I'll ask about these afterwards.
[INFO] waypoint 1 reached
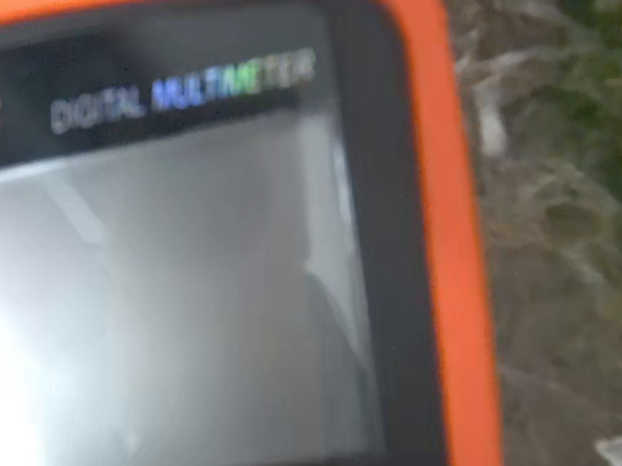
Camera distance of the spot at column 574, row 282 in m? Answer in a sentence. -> It's about 0.11 metres away.
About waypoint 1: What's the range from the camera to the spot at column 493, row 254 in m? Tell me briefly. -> Roughly 0.10 metres.
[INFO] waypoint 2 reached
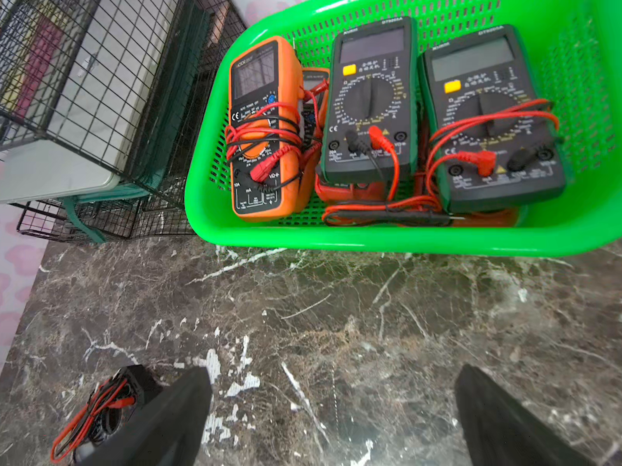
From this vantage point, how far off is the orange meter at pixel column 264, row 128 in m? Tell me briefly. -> 0.25 metres or so.
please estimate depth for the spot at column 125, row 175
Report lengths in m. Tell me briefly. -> About 0.25 metres.
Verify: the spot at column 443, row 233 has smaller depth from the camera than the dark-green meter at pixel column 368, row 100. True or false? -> true
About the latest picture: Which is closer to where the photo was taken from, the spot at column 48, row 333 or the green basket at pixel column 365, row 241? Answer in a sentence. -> The green basket at pixel column 365, row 241 is nearer the lens.
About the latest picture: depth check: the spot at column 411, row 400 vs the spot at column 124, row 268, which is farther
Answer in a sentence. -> The spot at column 124, row 268 is the farther one.
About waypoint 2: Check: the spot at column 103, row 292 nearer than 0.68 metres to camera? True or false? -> true
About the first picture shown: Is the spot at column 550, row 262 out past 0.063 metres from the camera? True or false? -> true
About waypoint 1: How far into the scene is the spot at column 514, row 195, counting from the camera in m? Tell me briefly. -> 0.10 metres, roughly.
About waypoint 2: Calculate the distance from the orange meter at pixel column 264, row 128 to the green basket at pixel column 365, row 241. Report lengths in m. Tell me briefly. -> Around 0.14 metres, point to point.
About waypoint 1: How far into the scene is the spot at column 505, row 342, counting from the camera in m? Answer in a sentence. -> The spot at column 505, row 342 sits about 0.10 metres away.
